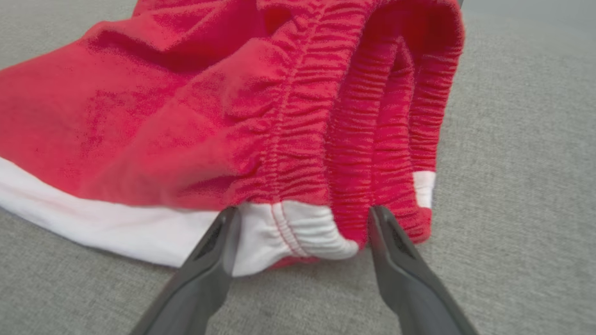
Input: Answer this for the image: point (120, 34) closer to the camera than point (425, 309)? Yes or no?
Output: No.
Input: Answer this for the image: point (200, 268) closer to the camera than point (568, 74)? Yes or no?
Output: Yes.
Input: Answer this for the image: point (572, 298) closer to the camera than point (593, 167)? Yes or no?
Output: Yes.
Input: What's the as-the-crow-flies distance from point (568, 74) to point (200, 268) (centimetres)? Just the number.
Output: 24.8
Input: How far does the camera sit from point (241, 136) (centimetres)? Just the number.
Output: 9.5
